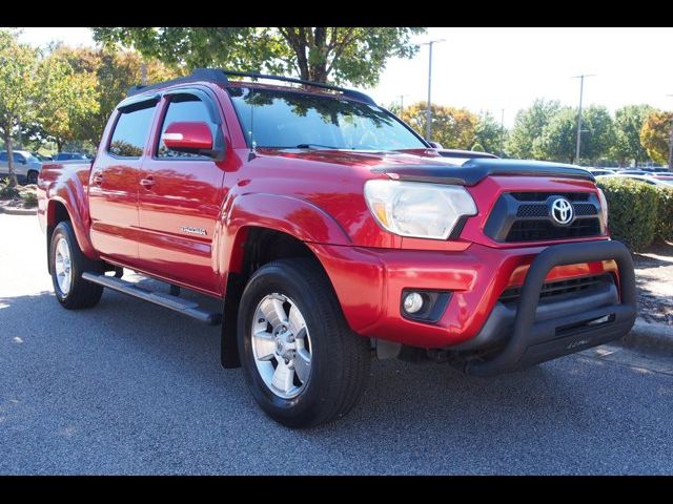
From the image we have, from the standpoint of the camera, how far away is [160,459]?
3.08 meters

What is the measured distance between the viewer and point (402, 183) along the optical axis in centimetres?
295

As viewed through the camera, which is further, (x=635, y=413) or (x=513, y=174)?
(x=635, y=413)

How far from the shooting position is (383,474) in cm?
296

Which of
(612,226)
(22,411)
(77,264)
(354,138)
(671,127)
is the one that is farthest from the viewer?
(671,127)

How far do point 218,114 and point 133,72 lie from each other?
32335mm

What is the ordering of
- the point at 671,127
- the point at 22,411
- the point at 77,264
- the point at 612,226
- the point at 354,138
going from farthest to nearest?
1. the point at 671,127
2. the point at 612,226
3. the point at 77,264
4. the point at 354,138
5. the point at 22,411

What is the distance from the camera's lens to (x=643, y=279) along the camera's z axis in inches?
289

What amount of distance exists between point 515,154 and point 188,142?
2791 inches

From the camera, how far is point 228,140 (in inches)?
155

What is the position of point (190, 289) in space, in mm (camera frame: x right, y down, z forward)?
(-1029, 264, 4398)

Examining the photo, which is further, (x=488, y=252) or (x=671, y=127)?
(x=671, y=127)

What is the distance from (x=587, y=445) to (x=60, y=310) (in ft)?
16.5

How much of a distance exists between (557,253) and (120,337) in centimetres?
373

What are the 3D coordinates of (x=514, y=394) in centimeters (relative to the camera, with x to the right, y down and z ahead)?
(115, 92, 404)

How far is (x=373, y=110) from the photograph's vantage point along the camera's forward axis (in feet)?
16.7

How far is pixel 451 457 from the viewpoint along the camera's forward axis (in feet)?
10.3

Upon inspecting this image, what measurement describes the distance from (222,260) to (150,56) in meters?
5.25

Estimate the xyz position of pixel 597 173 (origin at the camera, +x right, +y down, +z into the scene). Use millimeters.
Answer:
(13912, -4171, 33156)

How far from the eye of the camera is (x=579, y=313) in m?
3.21

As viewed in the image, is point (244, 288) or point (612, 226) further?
point (612, 226)

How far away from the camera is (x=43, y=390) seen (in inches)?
158

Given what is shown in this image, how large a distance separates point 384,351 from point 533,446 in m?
0.94
